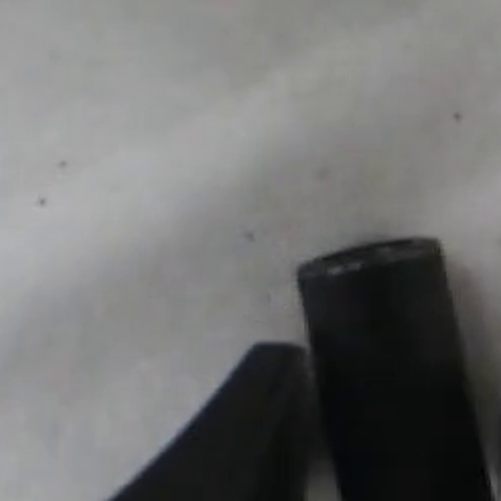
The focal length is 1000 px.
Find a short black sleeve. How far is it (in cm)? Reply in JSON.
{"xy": [398, 394], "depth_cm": 10.6}
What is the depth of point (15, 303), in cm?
11.8
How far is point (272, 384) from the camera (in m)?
0.102
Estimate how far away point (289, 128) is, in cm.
12.1
